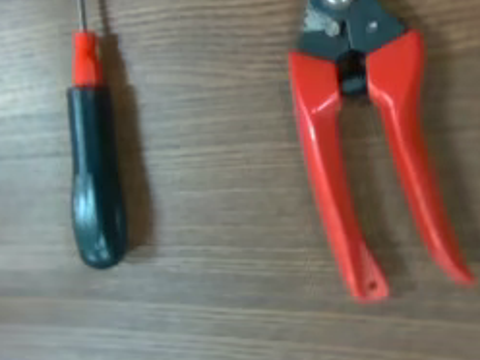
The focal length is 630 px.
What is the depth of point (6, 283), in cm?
29.0
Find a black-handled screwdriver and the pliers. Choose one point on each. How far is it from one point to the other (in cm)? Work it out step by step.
Black-handled screwdriver: at (99, 215), depth ≈ 25.6 cm
Pliers: at (357, 55), depth ≈ 23.7 cm
Difference across the image ≈ 12.1 cm
Depth difference = 25.6 − 23.7 = 1.9 cm
Straight-line distance = √(difference across the image² + depth difference²) = √(12.1² + 1.9²) = 12.2 cm
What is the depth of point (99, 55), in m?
0.27
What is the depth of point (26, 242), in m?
0.29
